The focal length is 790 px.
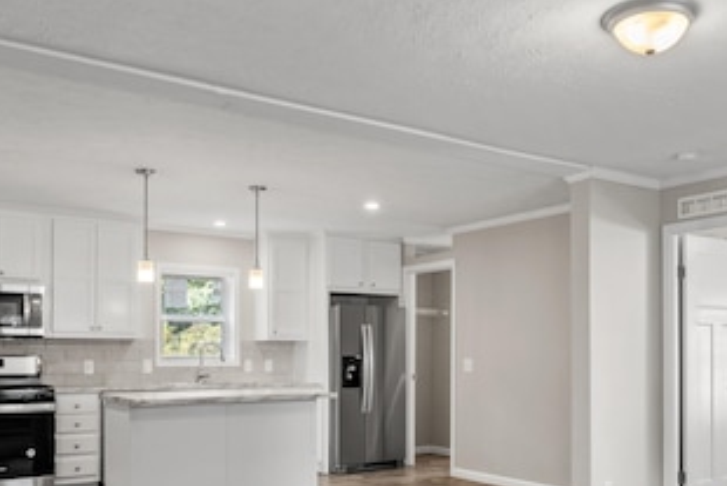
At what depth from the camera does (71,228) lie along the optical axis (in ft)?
22.9

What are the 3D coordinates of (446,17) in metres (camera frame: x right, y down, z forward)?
(0.31, -0.81, 2.99)

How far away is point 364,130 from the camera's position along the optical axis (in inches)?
169

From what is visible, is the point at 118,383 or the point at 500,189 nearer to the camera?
the point at 500,189

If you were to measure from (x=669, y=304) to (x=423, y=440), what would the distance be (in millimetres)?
4414

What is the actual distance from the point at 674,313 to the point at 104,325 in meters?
4.74

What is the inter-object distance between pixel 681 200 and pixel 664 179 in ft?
0.62

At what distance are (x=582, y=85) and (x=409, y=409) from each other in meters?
5.21

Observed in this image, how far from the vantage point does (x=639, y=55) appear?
126 inches

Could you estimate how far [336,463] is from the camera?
7.71 m

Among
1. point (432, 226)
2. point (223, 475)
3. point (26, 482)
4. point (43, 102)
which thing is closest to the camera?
point (43, 102)

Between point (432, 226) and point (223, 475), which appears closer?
point (223, 475)

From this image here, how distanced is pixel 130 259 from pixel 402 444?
329 centimetres

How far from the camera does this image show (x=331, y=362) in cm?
794

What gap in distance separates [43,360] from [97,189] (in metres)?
1.89

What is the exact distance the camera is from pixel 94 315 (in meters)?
7.00

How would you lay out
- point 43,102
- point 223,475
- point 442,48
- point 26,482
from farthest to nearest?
point 26,482 → point 223,475 → point 43,102 → point 442,48

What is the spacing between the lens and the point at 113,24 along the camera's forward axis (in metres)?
3.10

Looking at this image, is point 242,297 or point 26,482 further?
point 242,297

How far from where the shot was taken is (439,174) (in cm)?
547

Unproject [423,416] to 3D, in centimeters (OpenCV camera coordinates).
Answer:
(72, 207, 917)

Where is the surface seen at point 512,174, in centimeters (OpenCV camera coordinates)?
(102, -45, 544)

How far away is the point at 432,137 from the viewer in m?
4.48
